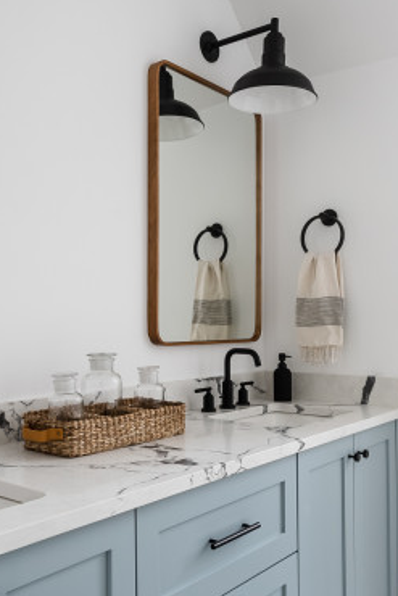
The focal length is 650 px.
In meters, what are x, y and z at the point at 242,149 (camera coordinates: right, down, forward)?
(0.16, -0.57, 2.52)

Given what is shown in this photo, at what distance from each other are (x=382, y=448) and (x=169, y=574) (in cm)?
114

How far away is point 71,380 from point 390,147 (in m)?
1.46

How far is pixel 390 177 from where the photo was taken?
7.72 feet

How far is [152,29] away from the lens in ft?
7.01

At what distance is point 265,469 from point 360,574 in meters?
0.72

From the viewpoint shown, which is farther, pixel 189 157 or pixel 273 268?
pixel 273 268

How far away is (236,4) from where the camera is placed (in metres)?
2.49

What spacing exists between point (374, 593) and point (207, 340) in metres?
1.00

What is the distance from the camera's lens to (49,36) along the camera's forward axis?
176 cm

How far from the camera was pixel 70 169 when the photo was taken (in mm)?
1809

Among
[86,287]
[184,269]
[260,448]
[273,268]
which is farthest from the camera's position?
[273,268]

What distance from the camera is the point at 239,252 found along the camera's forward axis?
247cm

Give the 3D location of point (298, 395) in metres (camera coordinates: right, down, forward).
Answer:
(0.39, 0.39, 2.53)

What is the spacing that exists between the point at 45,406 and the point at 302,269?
1185 millimetres

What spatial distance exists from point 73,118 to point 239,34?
83cm

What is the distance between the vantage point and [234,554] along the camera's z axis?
1.43m

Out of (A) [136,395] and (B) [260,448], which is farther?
(A) [136,395]

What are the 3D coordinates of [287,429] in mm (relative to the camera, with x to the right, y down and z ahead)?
(248, 372, 1815)

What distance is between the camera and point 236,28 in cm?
253

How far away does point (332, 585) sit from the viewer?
1.83m

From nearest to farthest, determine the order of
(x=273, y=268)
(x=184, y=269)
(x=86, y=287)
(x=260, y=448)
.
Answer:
(x=260, y=448)
(x=86, y=287)
(x=184, y=269)
(x=273, y=268)

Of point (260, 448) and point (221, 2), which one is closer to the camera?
point (260, 448)
